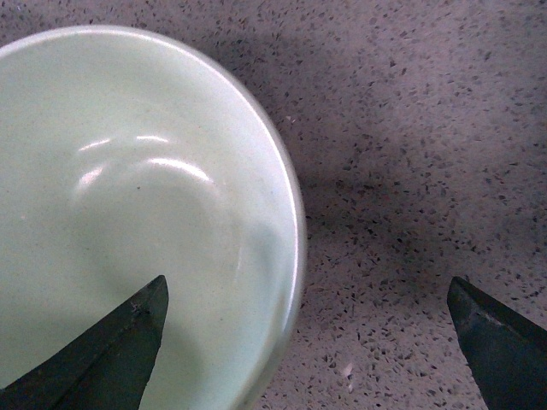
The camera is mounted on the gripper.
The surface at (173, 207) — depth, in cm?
The depth is 15.1 cm.
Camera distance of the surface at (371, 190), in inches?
It's 5.7 in away.
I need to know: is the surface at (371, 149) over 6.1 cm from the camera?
Yes
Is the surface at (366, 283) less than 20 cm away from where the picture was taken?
Yes
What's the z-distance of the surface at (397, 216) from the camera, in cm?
It's 14.3 cm away.
